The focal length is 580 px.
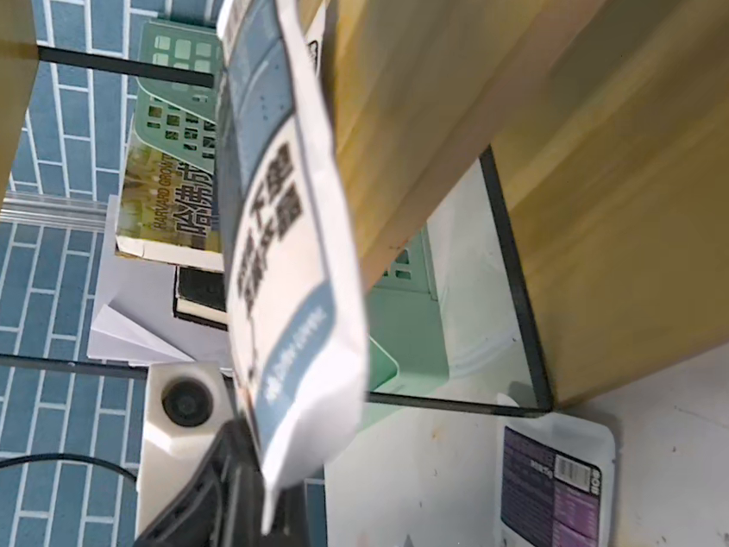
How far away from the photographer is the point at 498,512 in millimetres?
433

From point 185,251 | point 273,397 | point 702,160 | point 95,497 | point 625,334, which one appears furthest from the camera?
point 95,497

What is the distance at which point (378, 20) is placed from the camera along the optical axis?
0.721 ft

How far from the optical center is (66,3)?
1.672 ft

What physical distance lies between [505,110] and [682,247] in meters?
0.191

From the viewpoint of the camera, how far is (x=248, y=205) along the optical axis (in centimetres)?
12.4

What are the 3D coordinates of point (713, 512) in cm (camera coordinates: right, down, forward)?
(13.8, 9.2, 30.6)

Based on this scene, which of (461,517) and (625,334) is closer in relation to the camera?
(625,334)

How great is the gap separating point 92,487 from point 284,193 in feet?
2.368

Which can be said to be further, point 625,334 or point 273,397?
point 625,334

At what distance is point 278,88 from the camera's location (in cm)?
11.7

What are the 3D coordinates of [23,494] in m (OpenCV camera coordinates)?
(-0.418, 0.261, 0.658)

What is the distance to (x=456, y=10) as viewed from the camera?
17.0 centimetres

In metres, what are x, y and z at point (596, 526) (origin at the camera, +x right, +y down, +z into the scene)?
(0.111, 0.120, 0.358)

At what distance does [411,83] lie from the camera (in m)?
0.192

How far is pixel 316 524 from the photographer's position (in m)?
0.777

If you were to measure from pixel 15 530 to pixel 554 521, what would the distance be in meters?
0.601

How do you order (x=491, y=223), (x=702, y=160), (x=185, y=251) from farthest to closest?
(x=185, y=251) > (x=491, y=223) > (x=702, y=160)

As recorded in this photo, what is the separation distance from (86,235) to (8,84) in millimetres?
579

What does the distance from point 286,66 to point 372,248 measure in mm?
107

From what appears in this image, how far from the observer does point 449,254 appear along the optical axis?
0.512 metres

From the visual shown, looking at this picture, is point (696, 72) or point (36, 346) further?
point (36, 346)

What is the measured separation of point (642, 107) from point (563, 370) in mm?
139
